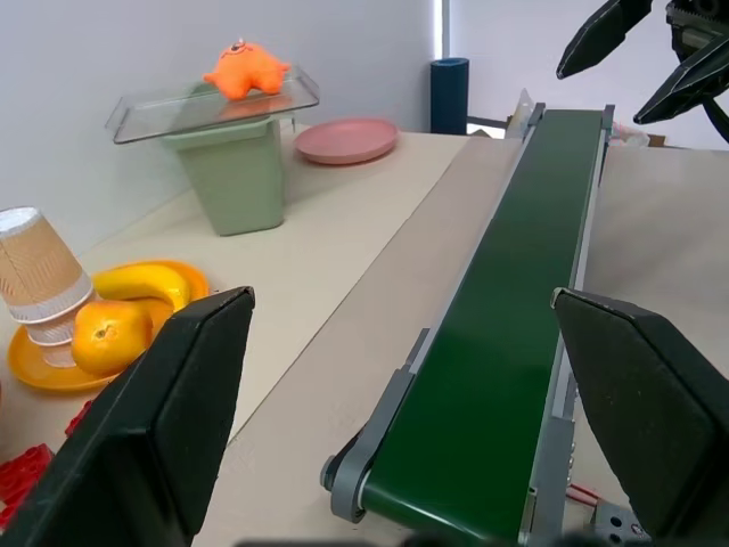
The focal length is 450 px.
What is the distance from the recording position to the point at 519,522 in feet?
0.69

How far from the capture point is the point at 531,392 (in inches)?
10.59

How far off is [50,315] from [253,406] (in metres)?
0.20

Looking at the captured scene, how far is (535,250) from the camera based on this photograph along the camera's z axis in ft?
1.28

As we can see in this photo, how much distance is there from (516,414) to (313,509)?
14.6cm

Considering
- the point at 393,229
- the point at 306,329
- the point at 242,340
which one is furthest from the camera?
the point at 393,229

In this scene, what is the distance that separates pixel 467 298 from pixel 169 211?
1.729 ft

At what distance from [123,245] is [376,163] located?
0.41 m

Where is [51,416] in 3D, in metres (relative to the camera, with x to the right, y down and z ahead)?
(-0.268, 0.120, 0.378)

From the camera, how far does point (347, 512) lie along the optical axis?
0.752 ft

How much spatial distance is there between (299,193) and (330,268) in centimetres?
22.0

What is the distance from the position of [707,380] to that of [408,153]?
0.76 metres

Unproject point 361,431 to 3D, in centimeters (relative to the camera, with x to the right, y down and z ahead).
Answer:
(-0.2, 9.1, 26.1)

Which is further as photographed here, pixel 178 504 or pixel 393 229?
pixel 393 229

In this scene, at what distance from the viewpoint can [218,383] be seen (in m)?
0.08

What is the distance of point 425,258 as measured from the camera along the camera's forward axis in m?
0.52

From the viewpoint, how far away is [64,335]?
39.7cm

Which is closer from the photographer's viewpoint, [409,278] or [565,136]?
[409,278]

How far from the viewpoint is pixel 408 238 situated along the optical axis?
1.833ft

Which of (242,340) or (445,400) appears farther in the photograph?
(445,400)

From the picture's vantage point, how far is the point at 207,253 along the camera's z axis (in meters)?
0.58

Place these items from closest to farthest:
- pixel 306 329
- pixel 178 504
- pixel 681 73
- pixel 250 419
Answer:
pixel 178 504
pixel 681 73
pixel 250 419
pixel 306 329

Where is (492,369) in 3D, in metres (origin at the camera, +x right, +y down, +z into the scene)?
(0.082, 0.060, 0.287)
